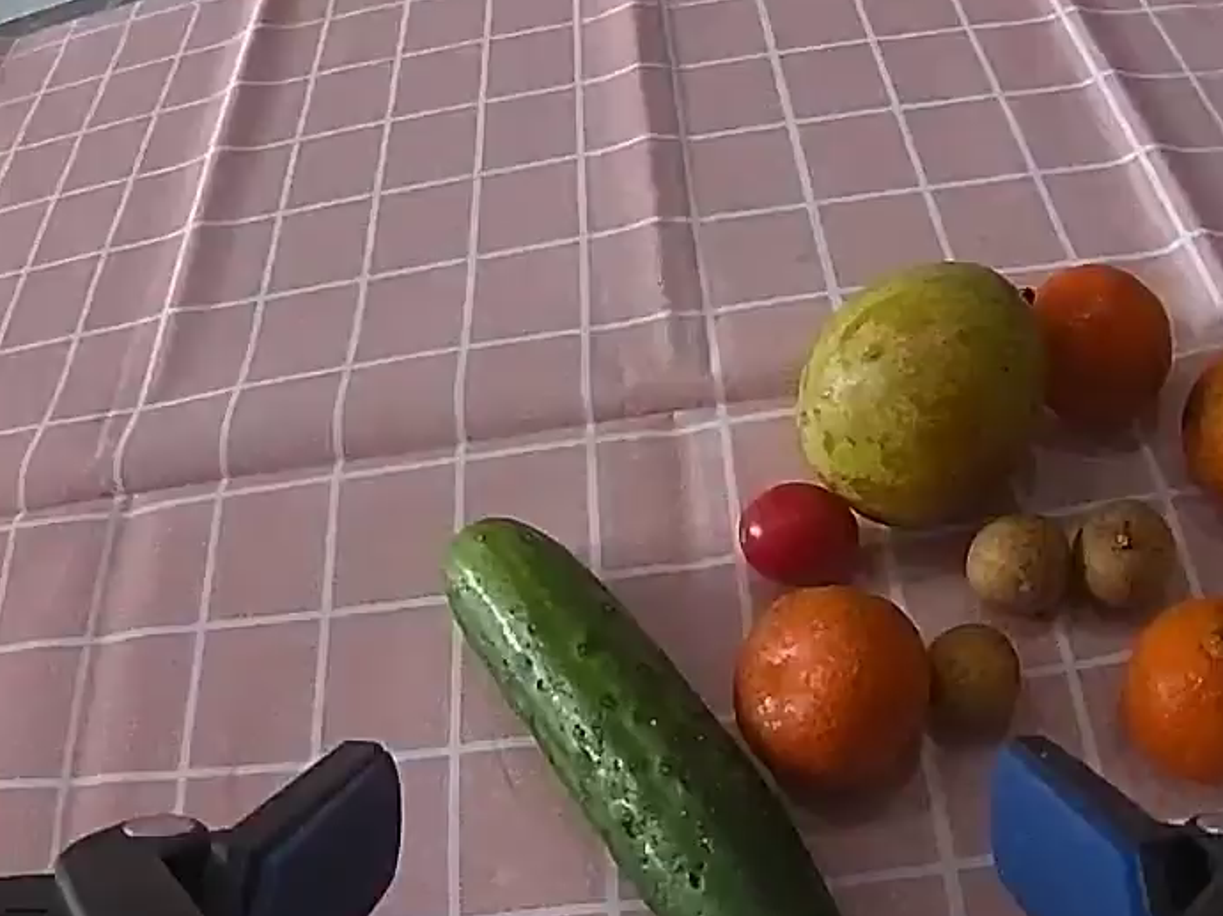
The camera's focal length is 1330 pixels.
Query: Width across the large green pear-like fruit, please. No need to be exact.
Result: 6 centimeters.
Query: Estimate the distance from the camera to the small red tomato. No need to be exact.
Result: 32 centimeters.
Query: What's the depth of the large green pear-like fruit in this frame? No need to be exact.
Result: 30 centimeters.
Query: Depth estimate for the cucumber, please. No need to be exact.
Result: 26 centimeters.
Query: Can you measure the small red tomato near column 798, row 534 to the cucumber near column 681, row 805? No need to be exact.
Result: 8 centimeters.
